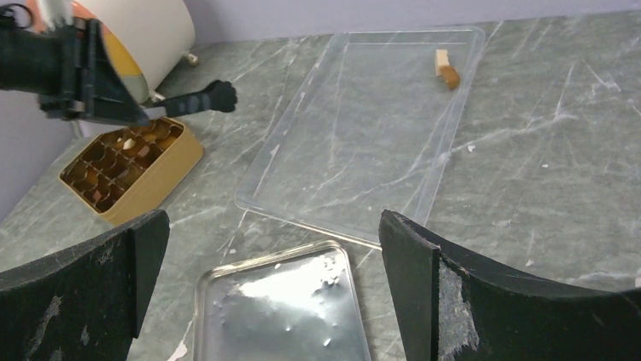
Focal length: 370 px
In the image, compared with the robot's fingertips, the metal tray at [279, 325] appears lower.
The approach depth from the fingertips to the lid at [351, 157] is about 0.251 m.
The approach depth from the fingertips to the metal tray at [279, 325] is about 0.045 m.
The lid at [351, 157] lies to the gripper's right.
